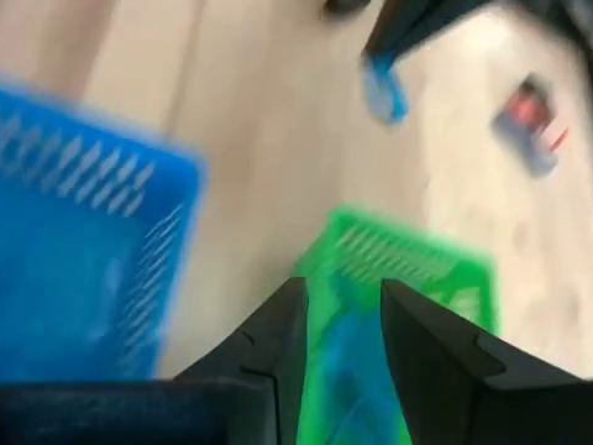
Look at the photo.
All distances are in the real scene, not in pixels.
[request] How far would I have to move to get from point (451, 315) to point (425, 355) in a straight line?
[reply] 11 millimetres
[request] Report the depth value at point (451, 315).
[reply] 81 millimetres
[request] How far is point (153, 94) from point (293, 121)?
[reply] 88 millimetres
